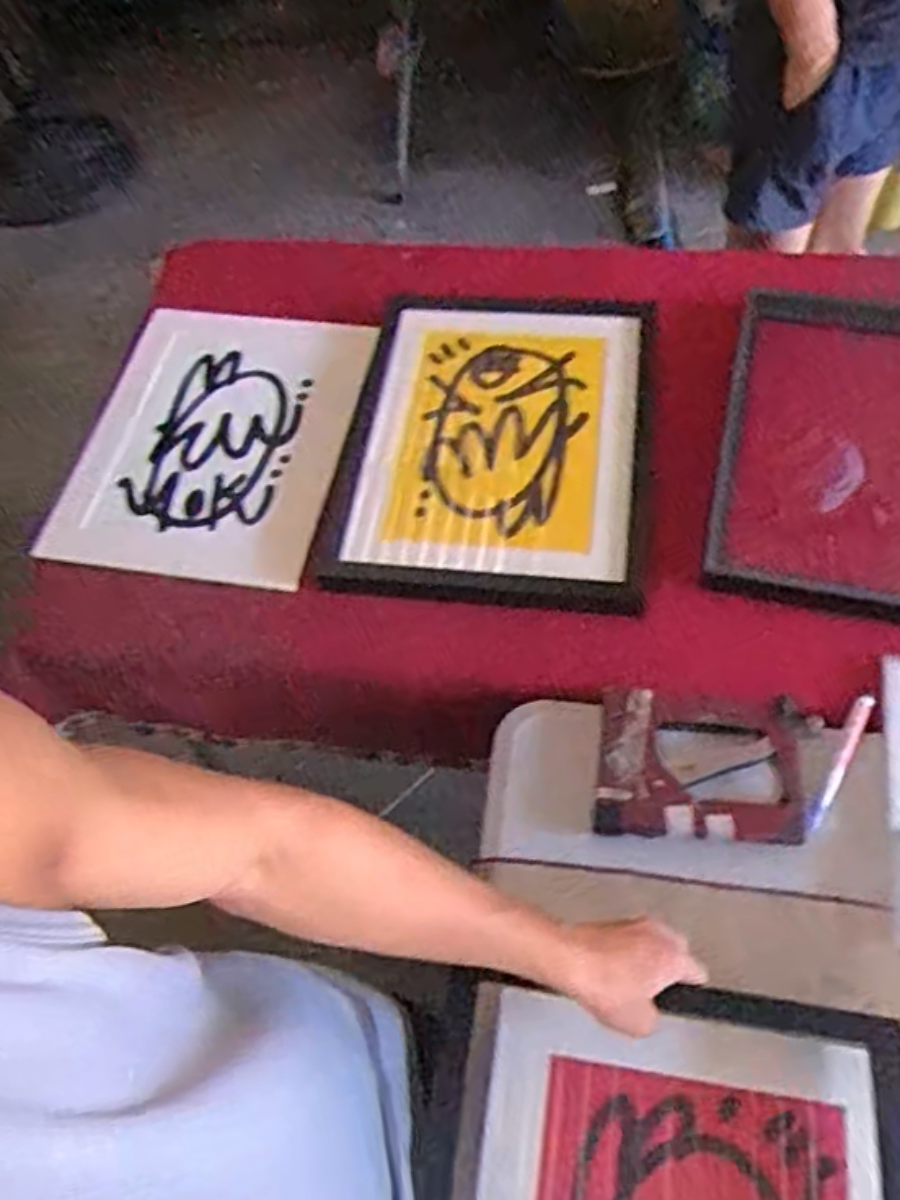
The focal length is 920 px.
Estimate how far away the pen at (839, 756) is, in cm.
75.6
